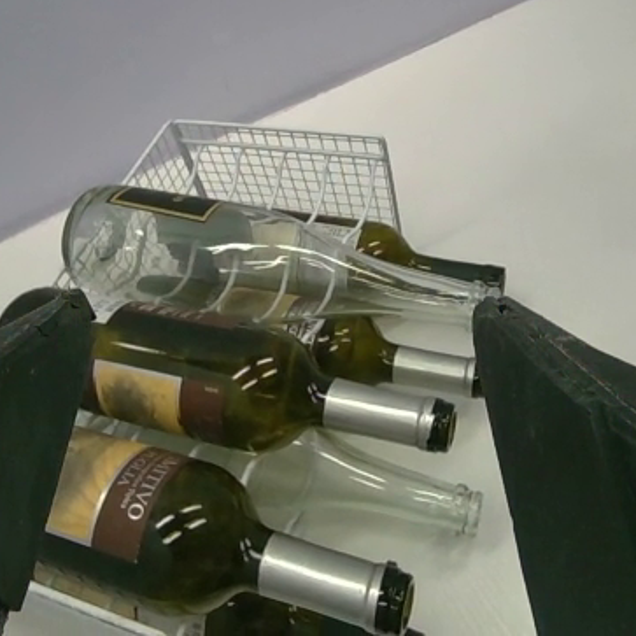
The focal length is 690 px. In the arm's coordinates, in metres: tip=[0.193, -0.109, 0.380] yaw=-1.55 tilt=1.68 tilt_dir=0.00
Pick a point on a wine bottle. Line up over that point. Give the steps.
Wine bottle: at (223, 381)
Where the gripper would land: below the picture
Offset right in the picture: about -0.084 m
Offset up in the picture: about 0.120 m
Picture right, in the arm's axes = (cos(yaw), sin(yaw)) = (cos(-1.55), sin(-1.55)) = (0.021, -1.000)
Picture up, in the arm's axes = (-sin(yaw), cos(yaw)) = (1.000, 0.021)
Move = offset right * picture right + offset up * picture up = -0.084 * (0.021, -1.000) + 0.120 * (1.000, 0.021) = (0.118, 0.087) m
Target = tip + move = (0.193, -0.109) + (0.118, 0.087) = (0.311, -0.022) m
Distance to move = sqrt(0.118^2 + 0.087^2) = 0.147 m
Already lined up (within 0.02 m)? 0.147 >= 0.02, so no
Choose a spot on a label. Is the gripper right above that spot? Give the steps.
Label: at (160, 202)
Where the gripper would land: below the picture
Offset right in the picture: about -0.137 m
Offset up in the picture: about 0.257 m
Picture right, in the arm's axes = (cos(yaw), sin(yaw)) = (cos(-1.55), sin(-1.55)) = (0.021, -1.000)
Picture up, in the arm's axes = (-sin(yaw), cos(yaw)) = (1.000, 0.021)
Move = offset right * picture right + offset up * picture up = -0.137 * (0.021, -1.000) + 0.257 * (1.000, 0.021) = (0.254, 0.142) m
Target = tip + move = (0.193, -0.109) + (0.254, 0.142) = (0.447, 0.033) m
Distance to move = sqrt(0.254^2 + 0.142^2) = 0.291 m
Lined up (within 0.02 m)? 0.291 >= 0.02, so no
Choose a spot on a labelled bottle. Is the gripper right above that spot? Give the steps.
Labelled bottle: at (377, 240)
Where the gripper would land: below the picture
Offset right in the picture: about 0.002 m
Offset up in the picture: about 0.305 m
Picture right, in the arm's axes = (cos(yaw), sin(yaw)) = (cos(-1.55), sin(-1.55)) = (0.021, -1.000)
Picture up, in the arm's axes = (-sin(yaw), cos(yaw)) = (1.000, 0.021)
Move = offset right * picture right + offset up * picture up = 0.002 * (0.021, -1.000) + 0.305 * (1.000, 0.021) = (0.305, 0.004) m
Target = tip + move = (0.193, -0.109) + (0.305, 0.004) = (0.498, -0.105) m
Distance to move = sqrt(0.305^2 + 0.004^2) = 0.305 m
Lined up (within 0.02 m)? 0.305 >= 0.02, so no
